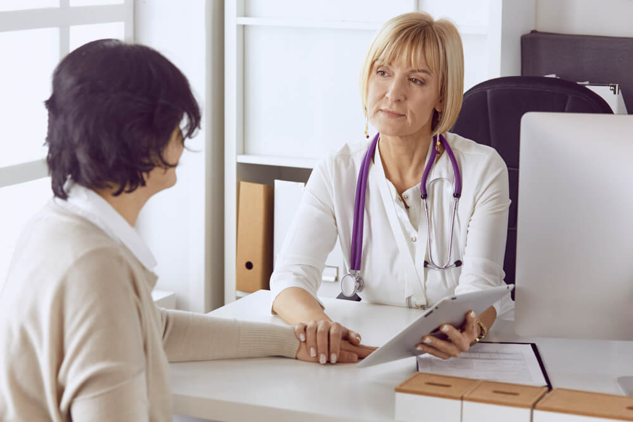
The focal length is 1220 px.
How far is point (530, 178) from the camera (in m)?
2.128
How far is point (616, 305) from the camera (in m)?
2.127
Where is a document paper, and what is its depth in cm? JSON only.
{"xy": [490, 364], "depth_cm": 216.2}
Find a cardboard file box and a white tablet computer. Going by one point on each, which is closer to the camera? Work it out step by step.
Cardboard file box: at (254, 237), depth: about 388.4 cm
White tablet computer: at (433, 323), depth: about 212.0 cm
Depths: 212.0 < 388.4
Closer: white tablet computer
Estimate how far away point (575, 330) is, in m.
2.149
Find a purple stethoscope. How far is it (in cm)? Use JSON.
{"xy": [357, 229], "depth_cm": 261.7}
